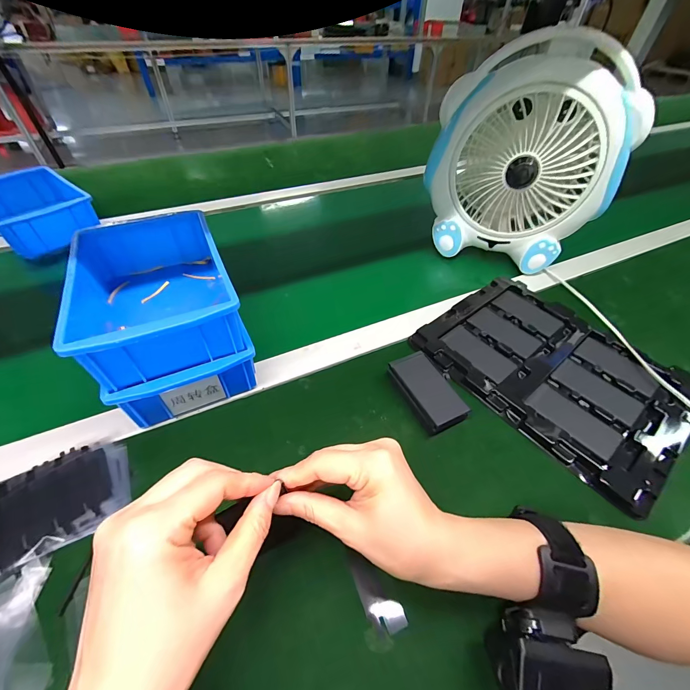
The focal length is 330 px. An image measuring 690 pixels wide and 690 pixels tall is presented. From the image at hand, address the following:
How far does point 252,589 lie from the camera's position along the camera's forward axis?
24.4 centimetres

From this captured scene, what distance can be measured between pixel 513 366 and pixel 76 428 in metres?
0.47

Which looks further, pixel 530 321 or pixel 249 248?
pixel 249 248

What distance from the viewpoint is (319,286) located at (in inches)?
29.27

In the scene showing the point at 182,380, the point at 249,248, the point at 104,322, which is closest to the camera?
the point at 182,380

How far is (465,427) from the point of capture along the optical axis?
0.35 meters

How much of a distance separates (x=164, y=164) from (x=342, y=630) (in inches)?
38.17

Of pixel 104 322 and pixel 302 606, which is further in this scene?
pixel 104 322

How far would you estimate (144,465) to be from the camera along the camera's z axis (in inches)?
12.12

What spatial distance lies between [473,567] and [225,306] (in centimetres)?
25.5

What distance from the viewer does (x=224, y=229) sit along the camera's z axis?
67.6cm

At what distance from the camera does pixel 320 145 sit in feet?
3.10

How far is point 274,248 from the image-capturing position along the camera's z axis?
2.353 ft

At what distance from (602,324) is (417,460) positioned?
1.114 feet

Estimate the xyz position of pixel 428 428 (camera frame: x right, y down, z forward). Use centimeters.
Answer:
(8.5, 8.6, 33.4)

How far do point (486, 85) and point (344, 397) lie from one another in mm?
444

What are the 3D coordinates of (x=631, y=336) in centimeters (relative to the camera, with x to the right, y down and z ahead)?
(52.2, -1.5, 59.8)

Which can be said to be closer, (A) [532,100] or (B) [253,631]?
(B) [253,631]

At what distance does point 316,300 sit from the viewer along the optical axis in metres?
0.75

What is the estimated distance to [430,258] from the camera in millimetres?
617

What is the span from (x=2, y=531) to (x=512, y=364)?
19.98 inches

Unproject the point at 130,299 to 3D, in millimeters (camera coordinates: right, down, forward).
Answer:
(-238, -51, 363)

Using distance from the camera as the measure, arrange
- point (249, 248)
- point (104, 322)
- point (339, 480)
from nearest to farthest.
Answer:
point (339, 480)
point (104, 322)
point (249, 248)
